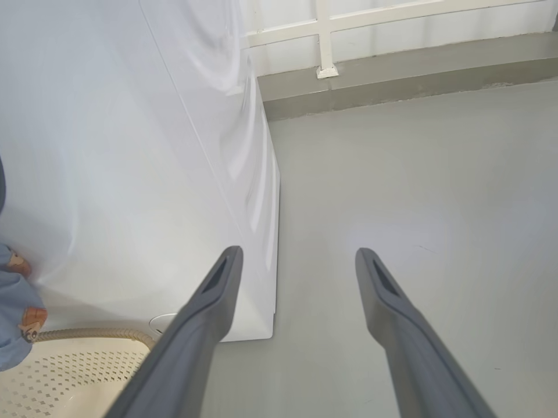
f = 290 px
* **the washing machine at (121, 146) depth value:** 8 inches.
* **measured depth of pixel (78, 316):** 14 inches.
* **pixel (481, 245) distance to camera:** 19 inches.
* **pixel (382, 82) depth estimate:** 33 inches.
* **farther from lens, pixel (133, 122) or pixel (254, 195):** Pixel (254, 195).
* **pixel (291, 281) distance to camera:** 20 inches.
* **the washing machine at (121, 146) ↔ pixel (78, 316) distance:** 12 inches.
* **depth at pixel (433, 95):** 34 inches.
